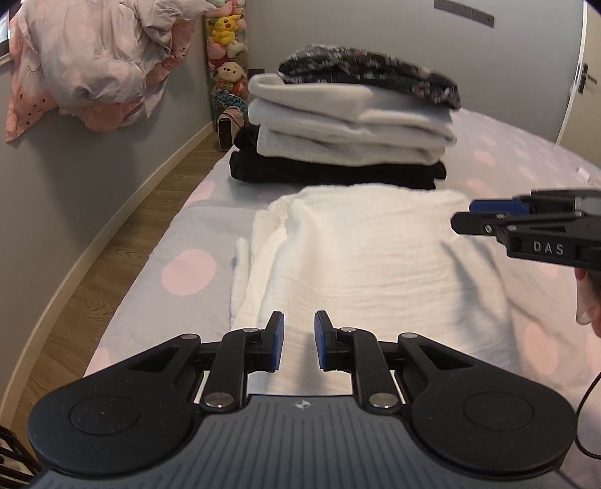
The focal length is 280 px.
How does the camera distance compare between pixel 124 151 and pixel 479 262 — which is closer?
pixel 479 262

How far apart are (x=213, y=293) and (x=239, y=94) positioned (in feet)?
5.627

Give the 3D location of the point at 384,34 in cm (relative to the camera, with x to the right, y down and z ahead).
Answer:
(51.1, -135.2, 130.1)

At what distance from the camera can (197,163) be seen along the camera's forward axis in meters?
1.459

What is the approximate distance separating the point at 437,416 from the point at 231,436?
0.151 feet

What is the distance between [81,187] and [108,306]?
1.576ft

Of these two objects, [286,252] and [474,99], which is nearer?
[286,252]

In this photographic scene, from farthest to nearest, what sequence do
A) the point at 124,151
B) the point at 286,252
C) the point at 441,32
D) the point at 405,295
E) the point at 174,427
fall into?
the point at 441,32, the point at 124,151, the point at 286,252, the point at 405,295, the point at 174,427

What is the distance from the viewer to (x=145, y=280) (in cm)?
31.2

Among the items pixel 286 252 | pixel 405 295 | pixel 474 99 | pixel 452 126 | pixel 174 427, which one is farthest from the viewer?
pixel 474 99

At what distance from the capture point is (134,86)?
0.566m

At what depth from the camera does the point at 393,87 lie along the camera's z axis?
0.295 metres

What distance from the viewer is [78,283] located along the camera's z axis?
2.828 ft

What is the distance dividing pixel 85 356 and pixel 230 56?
1775 millimetres

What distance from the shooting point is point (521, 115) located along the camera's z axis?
4.476 feet

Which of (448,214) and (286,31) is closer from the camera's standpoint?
(448,214)

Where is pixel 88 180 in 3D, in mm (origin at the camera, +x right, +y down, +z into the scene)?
(-851, -284, 853)

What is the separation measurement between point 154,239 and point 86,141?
50.9cm

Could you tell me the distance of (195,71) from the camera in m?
1.394

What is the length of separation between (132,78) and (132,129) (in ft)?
1.965

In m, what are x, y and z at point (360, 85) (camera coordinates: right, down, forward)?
(0.074, -0.207, 0.302)

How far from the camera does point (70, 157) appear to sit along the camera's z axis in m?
0.727

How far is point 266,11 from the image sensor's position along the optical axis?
1.292 m
